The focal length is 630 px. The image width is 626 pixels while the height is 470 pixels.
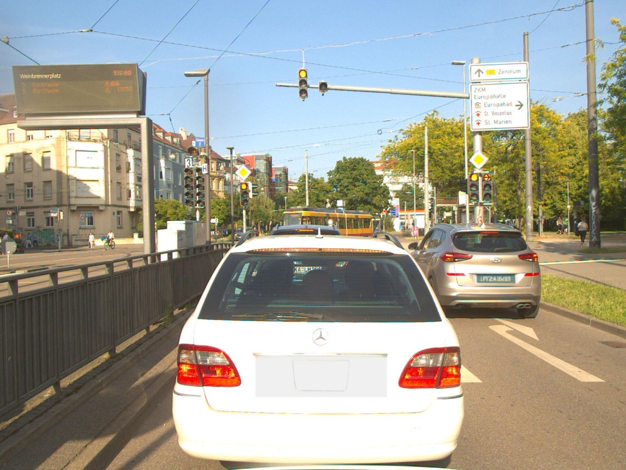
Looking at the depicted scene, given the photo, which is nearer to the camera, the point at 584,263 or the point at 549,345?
the point at 549,345

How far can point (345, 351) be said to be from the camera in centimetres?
336

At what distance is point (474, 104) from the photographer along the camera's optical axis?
749 inches

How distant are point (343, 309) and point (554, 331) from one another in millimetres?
7347

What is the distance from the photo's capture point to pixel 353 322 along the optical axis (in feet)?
11.3

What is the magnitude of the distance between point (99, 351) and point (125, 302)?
99cm

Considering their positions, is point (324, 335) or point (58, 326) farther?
point (58, 326)

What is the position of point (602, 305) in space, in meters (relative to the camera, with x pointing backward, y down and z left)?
(-11.52, 1.23, -5.31)

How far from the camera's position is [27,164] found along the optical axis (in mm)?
76413

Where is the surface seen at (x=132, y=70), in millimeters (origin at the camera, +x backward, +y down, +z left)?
(-8435, -2089, 2403)

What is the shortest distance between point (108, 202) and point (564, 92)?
5979 centimetres

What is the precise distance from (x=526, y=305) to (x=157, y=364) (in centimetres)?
649

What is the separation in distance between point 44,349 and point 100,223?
245ft

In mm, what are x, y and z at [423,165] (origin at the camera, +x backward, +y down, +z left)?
(-72310, -7535, -12633)

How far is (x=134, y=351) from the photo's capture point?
688cm

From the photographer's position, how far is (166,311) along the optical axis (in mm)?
8827

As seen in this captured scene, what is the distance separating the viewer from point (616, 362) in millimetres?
7493

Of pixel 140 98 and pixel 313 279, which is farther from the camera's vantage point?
pixel 140 98

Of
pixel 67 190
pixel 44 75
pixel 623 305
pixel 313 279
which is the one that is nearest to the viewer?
pixel 313 279

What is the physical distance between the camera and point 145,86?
878cm

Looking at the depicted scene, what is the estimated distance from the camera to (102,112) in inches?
336

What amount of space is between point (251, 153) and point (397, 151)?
50366 mm

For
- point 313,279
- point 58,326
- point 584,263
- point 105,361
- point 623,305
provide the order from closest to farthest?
point 313,279
point 58,326
point 105,361
point 623,305
point 584,263
